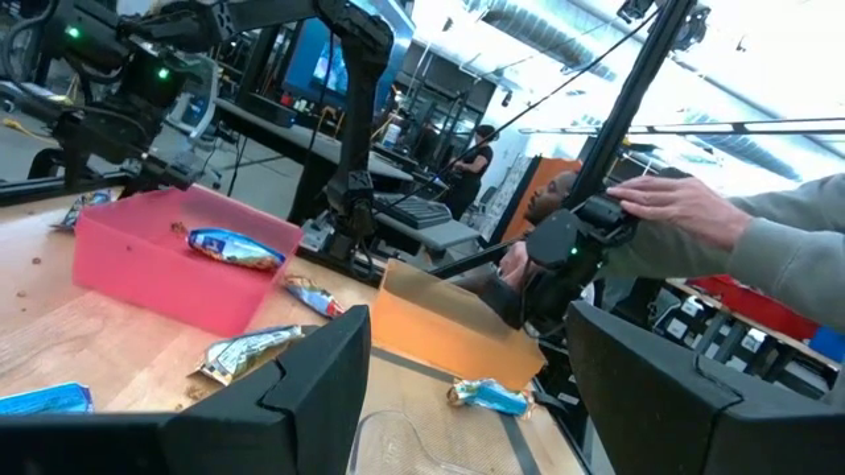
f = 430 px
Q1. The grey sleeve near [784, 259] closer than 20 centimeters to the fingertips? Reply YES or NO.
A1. NO

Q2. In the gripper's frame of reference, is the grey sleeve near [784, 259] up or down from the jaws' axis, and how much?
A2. down by 9.7 centimeters

